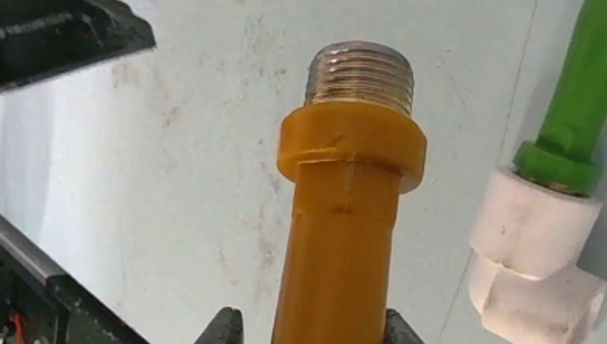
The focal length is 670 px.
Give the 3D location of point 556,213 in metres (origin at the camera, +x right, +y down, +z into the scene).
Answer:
(0.080, 0.013, 0.210)

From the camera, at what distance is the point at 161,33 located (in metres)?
0.418

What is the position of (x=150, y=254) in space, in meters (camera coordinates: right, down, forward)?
(-0.099, 0.055, 0.433)

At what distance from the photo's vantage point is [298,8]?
336mm

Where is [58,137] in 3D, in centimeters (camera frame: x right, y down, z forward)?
(-18.7, -2.6, 51.7)

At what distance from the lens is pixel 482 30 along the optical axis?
0.869 ft

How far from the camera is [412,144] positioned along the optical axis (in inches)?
4.56

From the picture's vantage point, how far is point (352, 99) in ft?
0.384

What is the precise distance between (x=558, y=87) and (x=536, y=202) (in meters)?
0.039

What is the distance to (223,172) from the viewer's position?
14.92 inches

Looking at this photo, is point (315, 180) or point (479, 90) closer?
point (315, 180)

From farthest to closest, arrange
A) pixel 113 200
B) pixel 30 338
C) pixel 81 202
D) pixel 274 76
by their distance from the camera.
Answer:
pixel 30 338 → pixel 81 202 → pixel 113 200 → pixel 274 76

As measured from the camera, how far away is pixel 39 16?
0.980 ft

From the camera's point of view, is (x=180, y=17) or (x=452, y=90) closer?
(x=452, y=90)

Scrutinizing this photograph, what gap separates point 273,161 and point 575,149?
0.560 feet

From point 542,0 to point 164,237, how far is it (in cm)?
26.7

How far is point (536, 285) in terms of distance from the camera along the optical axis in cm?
21.4

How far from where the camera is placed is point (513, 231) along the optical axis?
215mm

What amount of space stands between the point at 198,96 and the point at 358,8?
123 millimetres

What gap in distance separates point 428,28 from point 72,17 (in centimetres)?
15.6

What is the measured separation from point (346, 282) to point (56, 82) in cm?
46.0

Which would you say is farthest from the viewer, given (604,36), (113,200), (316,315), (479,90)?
(113,200)

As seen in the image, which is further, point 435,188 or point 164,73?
point 164,73
